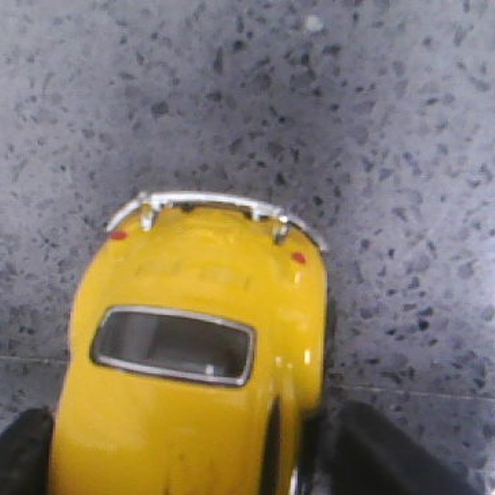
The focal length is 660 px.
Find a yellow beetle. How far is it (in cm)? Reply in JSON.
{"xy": [190, 395], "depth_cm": 9.4}
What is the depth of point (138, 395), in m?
0.10
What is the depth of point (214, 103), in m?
0.12
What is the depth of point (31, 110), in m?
0.13
